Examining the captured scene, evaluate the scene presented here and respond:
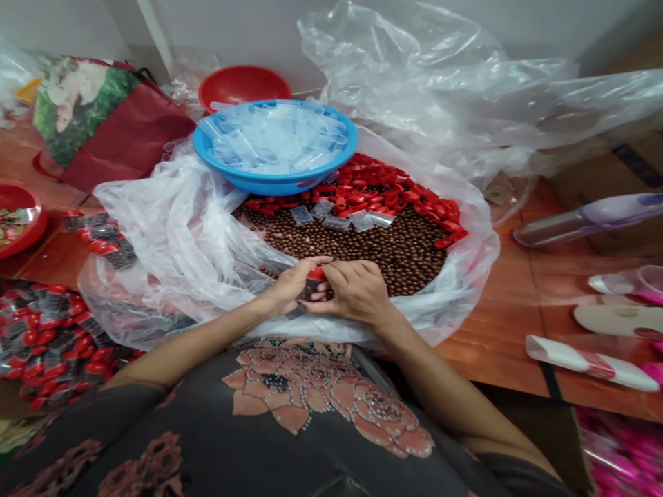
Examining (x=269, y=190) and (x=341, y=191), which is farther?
(x=341, y=191)

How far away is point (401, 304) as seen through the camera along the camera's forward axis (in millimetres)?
403

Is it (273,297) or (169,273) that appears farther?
(169,273)

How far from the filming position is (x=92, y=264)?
0.33m

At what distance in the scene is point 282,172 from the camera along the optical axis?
16.81 inches

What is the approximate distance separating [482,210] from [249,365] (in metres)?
0.45

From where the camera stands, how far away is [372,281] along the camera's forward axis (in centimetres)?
31.9

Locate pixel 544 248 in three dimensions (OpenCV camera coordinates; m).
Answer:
(0.437, -0.001, 0.617)

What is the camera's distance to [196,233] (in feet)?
1.08

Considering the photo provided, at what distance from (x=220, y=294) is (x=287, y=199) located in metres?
0.30

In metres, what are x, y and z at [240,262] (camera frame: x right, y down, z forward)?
(-0.161, 0.034, 0.359)

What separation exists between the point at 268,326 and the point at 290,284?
0.11 m

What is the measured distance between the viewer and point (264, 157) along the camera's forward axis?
1.433 ft

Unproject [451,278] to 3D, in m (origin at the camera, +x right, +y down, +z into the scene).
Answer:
(0.201, 0.070, 0.459)

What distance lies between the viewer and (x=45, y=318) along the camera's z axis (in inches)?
11.50

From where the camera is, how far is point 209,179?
368 millimetres

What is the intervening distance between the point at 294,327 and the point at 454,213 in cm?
43.6

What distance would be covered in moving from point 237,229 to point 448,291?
1.273 ft

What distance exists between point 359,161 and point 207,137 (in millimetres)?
348

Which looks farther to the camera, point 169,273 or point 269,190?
point 269,190

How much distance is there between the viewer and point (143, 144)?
0.35 metres
